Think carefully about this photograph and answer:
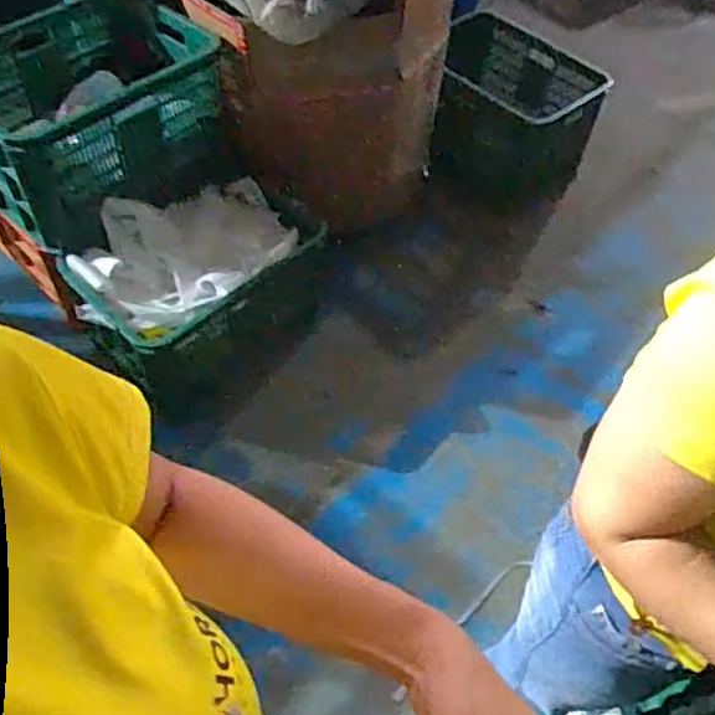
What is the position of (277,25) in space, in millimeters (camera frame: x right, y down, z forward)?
(-131, -541, 1188)

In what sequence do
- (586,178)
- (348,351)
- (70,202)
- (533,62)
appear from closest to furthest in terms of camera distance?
(70,202) < (348,351) < (533,62) < (586,178)

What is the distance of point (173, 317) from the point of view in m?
1.39

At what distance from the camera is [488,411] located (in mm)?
1649

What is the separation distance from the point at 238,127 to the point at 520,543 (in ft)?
3.30

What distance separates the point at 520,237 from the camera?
1840 mm

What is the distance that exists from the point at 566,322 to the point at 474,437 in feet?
1.27

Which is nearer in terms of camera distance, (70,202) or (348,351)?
(70,202)

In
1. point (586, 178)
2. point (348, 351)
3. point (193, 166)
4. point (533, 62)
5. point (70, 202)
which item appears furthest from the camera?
point (586, 178)

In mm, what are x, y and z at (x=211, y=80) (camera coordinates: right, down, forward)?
(-279, -531, 1394)

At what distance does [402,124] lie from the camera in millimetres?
1616

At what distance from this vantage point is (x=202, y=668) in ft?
0.96

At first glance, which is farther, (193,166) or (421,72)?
(421,72)

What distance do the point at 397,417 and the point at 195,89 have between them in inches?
31.35

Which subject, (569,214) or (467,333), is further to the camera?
(569,214)

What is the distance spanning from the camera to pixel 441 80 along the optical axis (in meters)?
1.69

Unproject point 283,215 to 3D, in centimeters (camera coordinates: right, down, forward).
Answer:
(-15.7, -30.2, 154.9)

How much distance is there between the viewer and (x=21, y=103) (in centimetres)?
138.1

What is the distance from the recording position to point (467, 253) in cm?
180.6

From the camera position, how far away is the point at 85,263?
4.484ft

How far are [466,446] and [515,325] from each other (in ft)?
1.14

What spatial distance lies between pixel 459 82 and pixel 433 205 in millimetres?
295

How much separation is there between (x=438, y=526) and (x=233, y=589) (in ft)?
3.58
